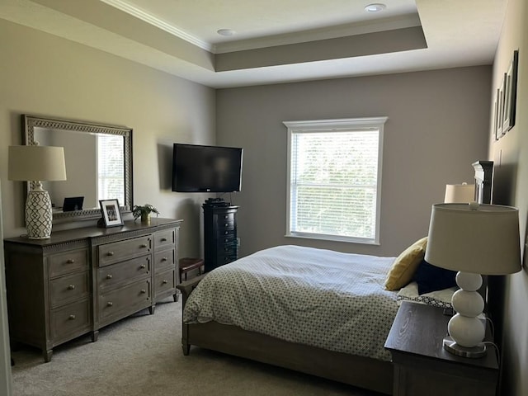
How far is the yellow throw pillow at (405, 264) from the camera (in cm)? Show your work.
Edge pixels: (422, 237), (392, 291)
Physical size ≈ 42.5 cm
Apparent size = sqrt((422 - 392)^2 + (291 - 237)^2) = 62 px
Focal length ≈ 400 px
Distance from the camera = focal length * physical size / apparent size = 400 * 42.5 / 62 = 274.2 cm
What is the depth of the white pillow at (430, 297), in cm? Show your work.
Edge pixels: (398, 291), (452, 298)
Physical size ≈ 34.1 cm
Apparent size = sqrt((452 - 398)^2 + (298 - 291)^2) = 54 px
Distance from the camera = focal length * physical size / apparent size = 400 * 34.1 / 54 = 252.6 cm
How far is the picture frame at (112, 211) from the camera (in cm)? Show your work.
Edge pixels: (109, 199), (113, 227)
Physical size ≈ 28.0 cm
Apparent size = sqrt((113 - 109)^2 + (227 - 199)^2) = 28 px
Distance from the camera = focal length * physical size / apparent size = 400 * 28.0 / 28 = 400.0 cm
